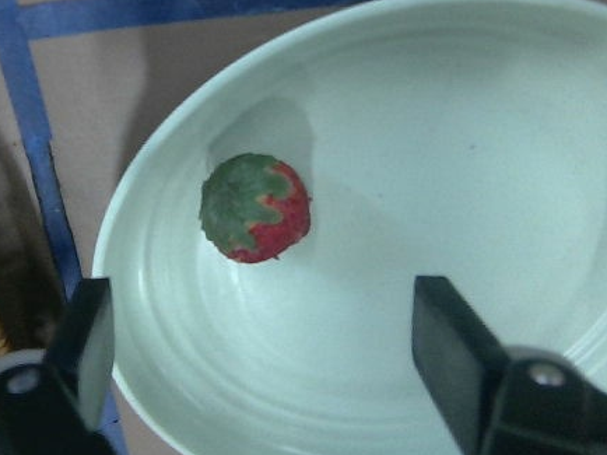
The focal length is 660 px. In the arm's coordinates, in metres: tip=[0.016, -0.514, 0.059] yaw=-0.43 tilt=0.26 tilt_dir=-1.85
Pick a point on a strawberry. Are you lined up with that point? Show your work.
Strawberry: at (253, 209)
Going straight down, the gripper lands at: (256, 249)
Error right in the image ~ -0.001 m
Error up in the image ~ 0.012 m
Image right, in the arm's axes = (cos(yaw), sin(yaw)) = (cos(-0.43), sin(-0.43)) = (0.909, -0.417)
Image up, in the arm's axes = (-sin(yaw), cos(yaw)) = (0.417, 0.909)
Move = error right * image right + error up * image up = -0.001 * (0.909, -0.417) + 0.012 * (0.417, 0.909) = (0.004, 0.011) m
Target = tip + move = (0.016, -0.514) + (0.004, 0.011) = (0.020, -0.503) m
Length of the move = sqrt(0.004**2 + 0.011**2) = 0.012 m
Lined up (within 0.02 m)? 0.012 < 0.02, so yes
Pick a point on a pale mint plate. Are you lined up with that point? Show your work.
Pale mint plate: at (465, 132)
Going straight down, the gripper lands at: (256, 249)
Error right in the image ~ 0.062 m
Error up in the image ~ 0.023 m
Image right, in the arm's axes = (cos(yaw), sin(yaw)) = (cos(-0.43), sin(-0.43)) = (0.909, -0.417)
Image up, in the arm's axes = (-sin(yaw), cos(yaw)) = (0.417, 0.909)
Move = error right * image right + error up * image up = 0.062 * (0.909, -0.417) + 0.023 * (0.417, 0.909) = (0.066, -0.005) m
Target = tip + move = (0.016, -0.514) + (0.066, -0.005) = (0.082, -0.519) m
Length of the move = sqrt(0.066**2 + (-0.005)**2) = 0.066 m
Lined up (within 0.02 m)? 0.066 >= 0.02, so no
